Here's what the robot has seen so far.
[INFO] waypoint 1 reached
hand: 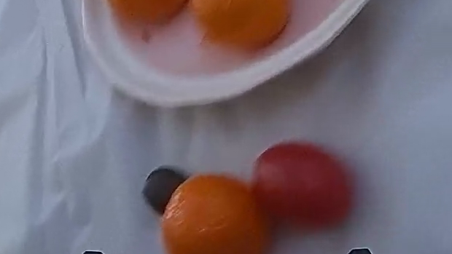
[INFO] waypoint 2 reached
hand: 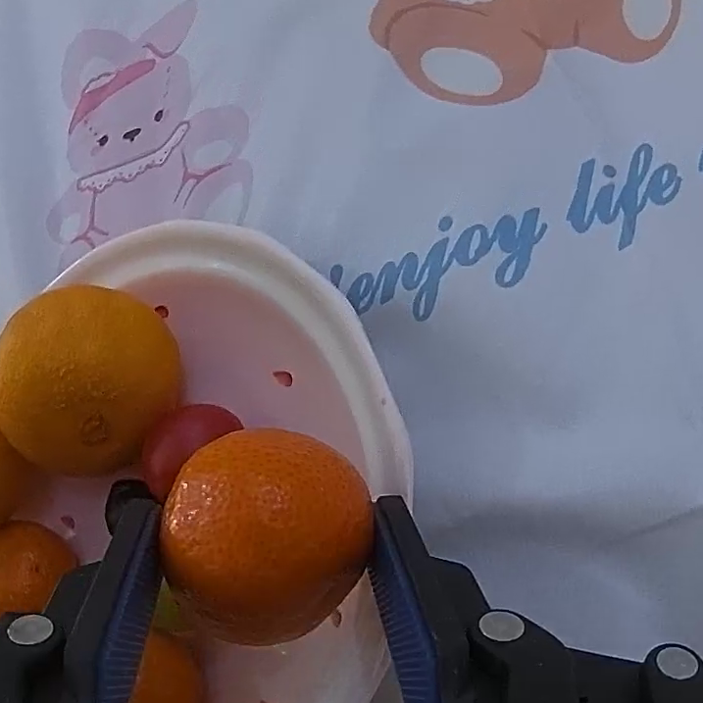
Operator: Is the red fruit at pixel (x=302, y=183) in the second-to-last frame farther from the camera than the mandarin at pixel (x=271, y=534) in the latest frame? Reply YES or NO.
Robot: YES
